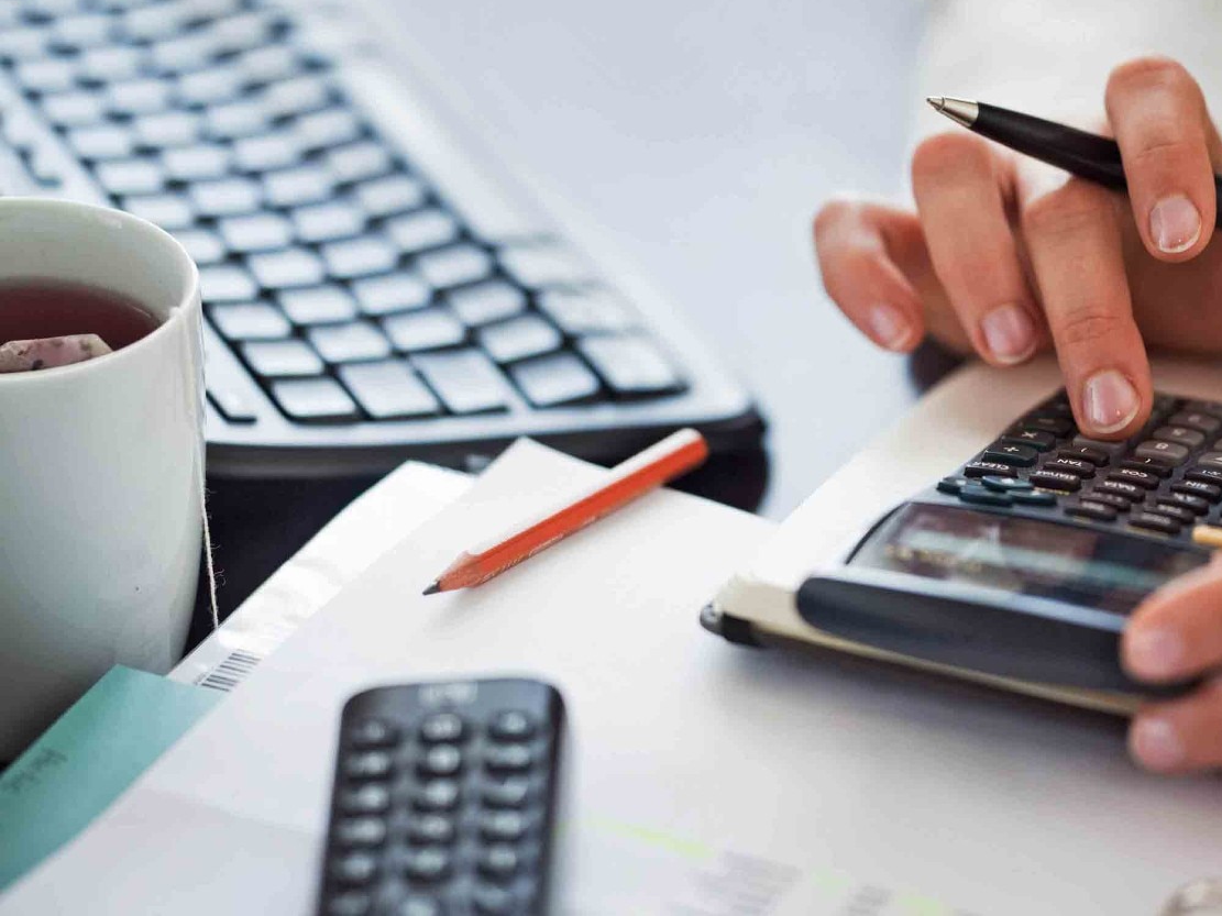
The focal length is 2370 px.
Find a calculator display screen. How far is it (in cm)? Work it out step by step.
Position in the image: (1025, 558)
Edges: (870, 538), (1202, 563)
Apparent size = √((1202 − 870)² + (563 − 538)²) = 333 px
Physical size ≈ 6.3 cm
Distance = focal length × physical size ÷ apparent size = 2370 × 6.3 ÷ 333 = 44.8 cm
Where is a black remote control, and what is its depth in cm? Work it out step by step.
Position in the image: (446, 799)
Edges: (352, 915), (538, 681)
Apparent size = √((538 − 352)² + (915 − 681)²) = 299 px
Physical size ≈ 5.2 cm
Distance = focal length × physical size ÷ apparent size = 2370 × 5.2 ÷ 299 = 41.2 cm
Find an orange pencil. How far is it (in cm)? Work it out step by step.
Position in the image: (579, 509)
Edges: (424, 591), (703, 439)
Apparent size = √((703 − 424)² + (591 − 439)²) = 318 px
Physical size ≈ 6.7 cm
Distance = focal length × physical size ÷ apparent size = 2370 × 6.7 ÷ 318 = 49.9 cm
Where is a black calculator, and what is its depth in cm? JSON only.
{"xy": [1071, 538], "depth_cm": 45.3}
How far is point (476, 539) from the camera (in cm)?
49.1
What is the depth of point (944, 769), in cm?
43.3
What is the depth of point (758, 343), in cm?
60.6
